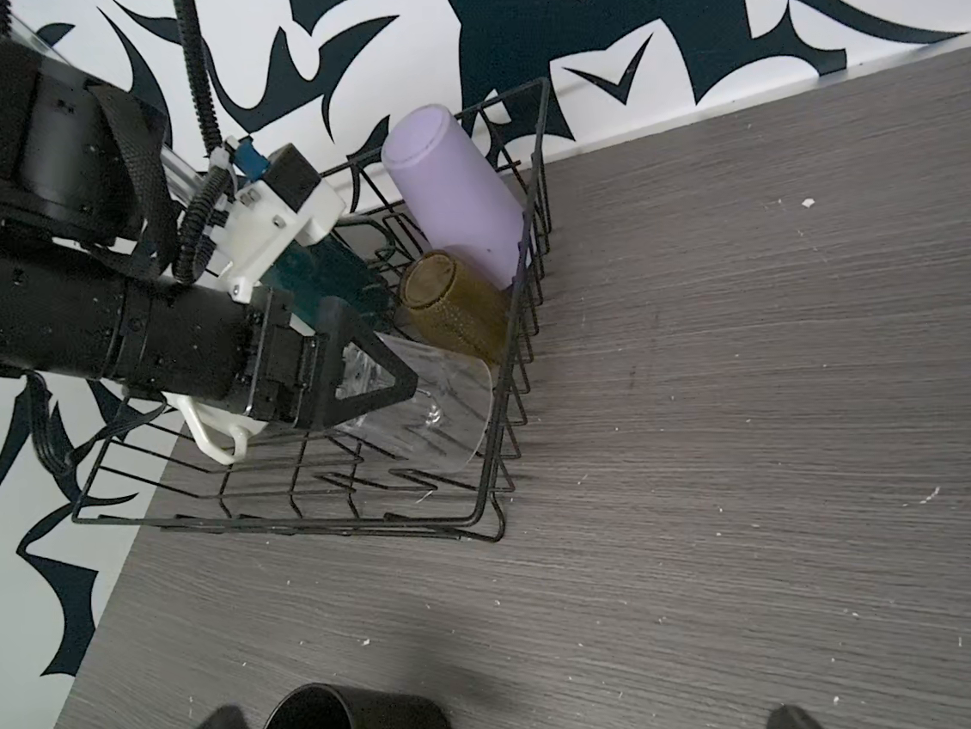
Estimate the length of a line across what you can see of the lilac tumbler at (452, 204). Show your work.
Real size ≈ 7.1 cm
Endpoints: (420, 228), (496, 172)
Size in pixels = √((496 - 420)² + (228 - 172)²) = 94 px
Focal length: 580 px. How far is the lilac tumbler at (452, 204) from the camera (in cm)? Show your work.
Depth = focal length · real size / size in pixels = 580 · 7.1 / 94 = 43.8 cm
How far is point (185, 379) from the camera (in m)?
0.29
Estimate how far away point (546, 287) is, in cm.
51.9
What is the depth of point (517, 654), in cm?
38.7
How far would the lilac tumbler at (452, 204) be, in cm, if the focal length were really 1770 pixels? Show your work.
Depth = focal length · real size / size in pixels = 1770 · 7.1 / 94 = 133.7 cm
